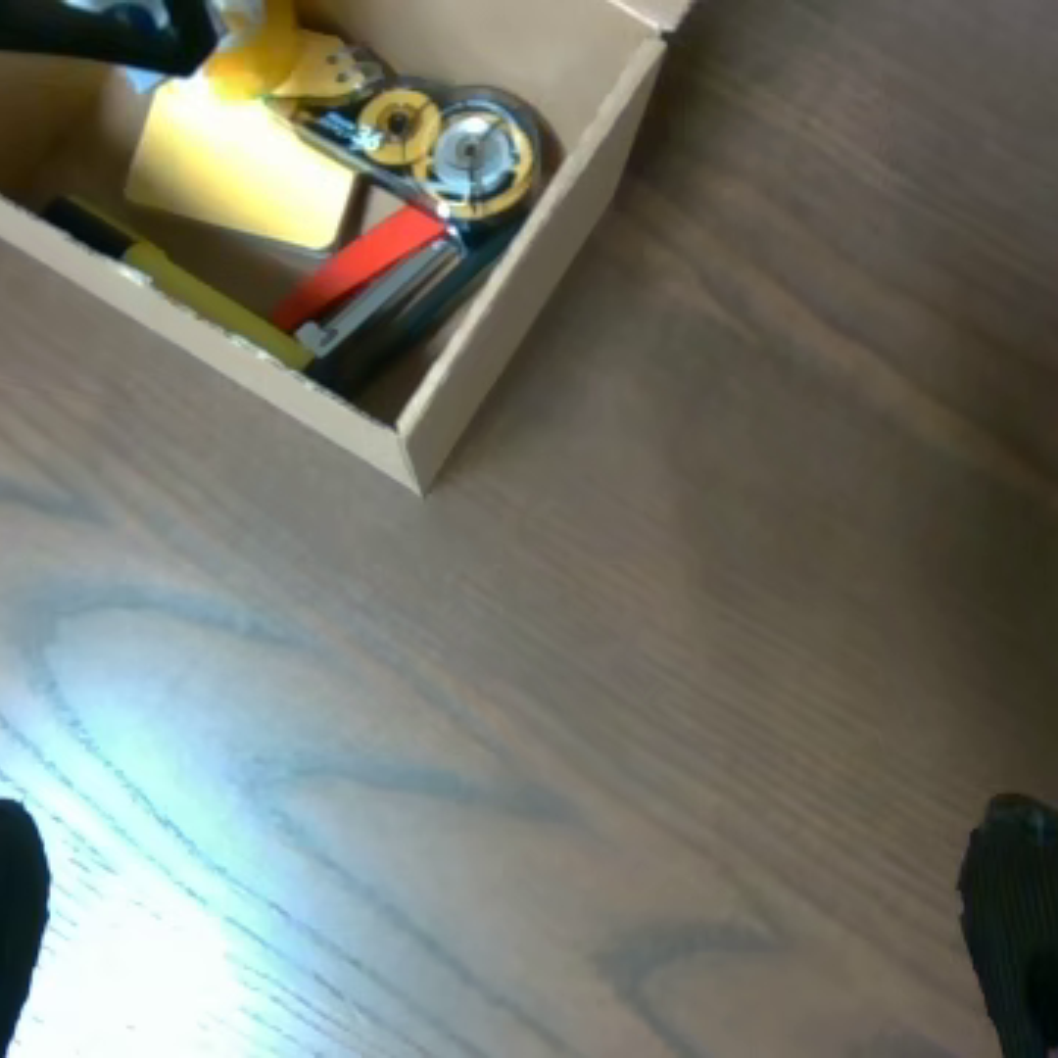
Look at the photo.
The length of the yellow notepad at column 224, row 166 is what?
In real life, the yellow notepad at column 224, row 166 is about 7.8 cm long.
